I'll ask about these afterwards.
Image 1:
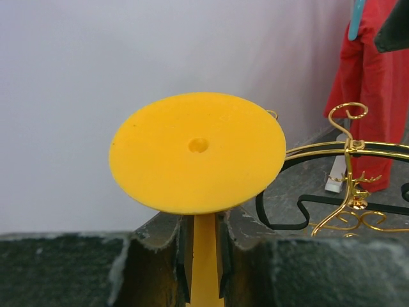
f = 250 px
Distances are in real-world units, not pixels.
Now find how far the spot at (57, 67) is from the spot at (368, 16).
46.5 cm
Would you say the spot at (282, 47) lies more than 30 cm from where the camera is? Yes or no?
Yes
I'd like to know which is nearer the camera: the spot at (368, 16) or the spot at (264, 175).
The spot at (264, 175)
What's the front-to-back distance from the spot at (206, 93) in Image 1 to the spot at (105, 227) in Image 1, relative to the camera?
42.1 cm
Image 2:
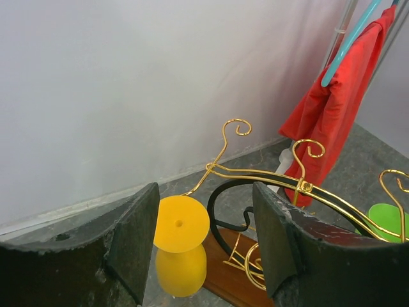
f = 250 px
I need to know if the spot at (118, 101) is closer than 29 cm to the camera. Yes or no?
No
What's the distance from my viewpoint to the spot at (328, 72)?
39.5 cm
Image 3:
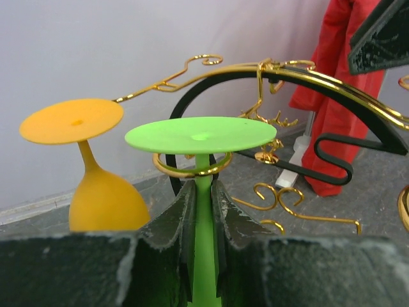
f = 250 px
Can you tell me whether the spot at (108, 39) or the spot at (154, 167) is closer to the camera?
The spot at (108, 39)
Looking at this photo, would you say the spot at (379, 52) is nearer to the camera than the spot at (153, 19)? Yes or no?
Yes
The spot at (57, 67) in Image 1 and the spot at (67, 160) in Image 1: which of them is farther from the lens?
The spot at (67, 160) in Image 1
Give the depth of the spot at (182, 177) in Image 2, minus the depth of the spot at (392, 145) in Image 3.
50.1 cm
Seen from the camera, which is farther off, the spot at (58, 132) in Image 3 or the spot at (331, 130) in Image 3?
The spot at (331, 130) in Image 3
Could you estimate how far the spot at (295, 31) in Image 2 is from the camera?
55.6 cm
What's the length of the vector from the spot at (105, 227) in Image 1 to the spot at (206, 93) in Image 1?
51.9 cm
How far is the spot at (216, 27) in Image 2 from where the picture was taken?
45.9 cm
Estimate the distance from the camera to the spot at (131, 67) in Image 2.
43.4 cm
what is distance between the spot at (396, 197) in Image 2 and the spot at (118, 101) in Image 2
74.8 cm
